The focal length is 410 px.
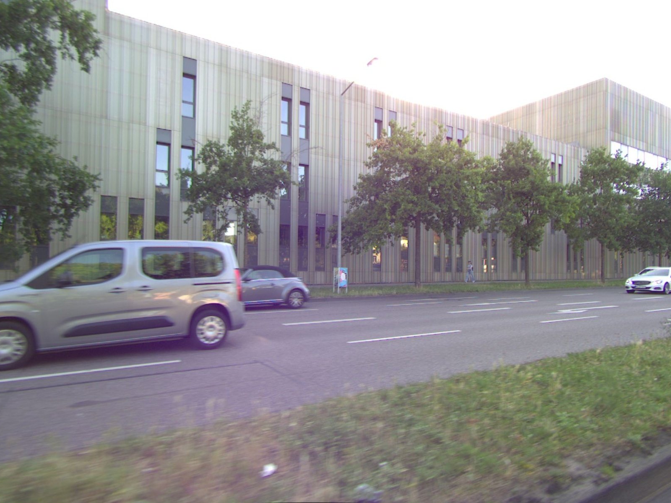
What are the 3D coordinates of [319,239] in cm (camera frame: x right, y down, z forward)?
(-111, -77, 2776)

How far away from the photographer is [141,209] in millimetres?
21328

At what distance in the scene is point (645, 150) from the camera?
54302 mm

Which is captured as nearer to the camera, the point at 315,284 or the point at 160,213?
the point at 315,284

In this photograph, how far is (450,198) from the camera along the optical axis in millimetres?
21202

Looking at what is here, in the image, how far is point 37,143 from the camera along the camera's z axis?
40.5 ft

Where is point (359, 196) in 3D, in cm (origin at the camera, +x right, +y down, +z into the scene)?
(138, -317, 2487)

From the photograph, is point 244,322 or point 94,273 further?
point 244,322

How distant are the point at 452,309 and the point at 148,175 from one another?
55.9 ft

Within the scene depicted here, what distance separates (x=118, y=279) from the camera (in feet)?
20.0

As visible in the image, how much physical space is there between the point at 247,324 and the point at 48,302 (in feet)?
9.97

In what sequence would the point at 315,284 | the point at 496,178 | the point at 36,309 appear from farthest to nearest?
the point at 496,178 → the point at 315,284 → the point at 36,309

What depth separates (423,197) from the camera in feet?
68.4

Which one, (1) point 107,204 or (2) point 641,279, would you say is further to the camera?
(2) point 641,279

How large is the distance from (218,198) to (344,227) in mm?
6716

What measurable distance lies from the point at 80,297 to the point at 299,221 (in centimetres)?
2108

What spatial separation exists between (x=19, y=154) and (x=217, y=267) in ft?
23.8

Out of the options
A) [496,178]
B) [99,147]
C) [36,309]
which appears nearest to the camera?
[36,309]

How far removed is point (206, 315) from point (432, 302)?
1059 centimetres

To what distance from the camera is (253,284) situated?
24.1 feet

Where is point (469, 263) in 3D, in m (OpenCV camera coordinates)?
(10.86, 0.92, 34.25)

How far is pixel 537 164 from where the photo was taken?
26112 mm

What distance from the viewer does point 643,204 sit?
1552 inches
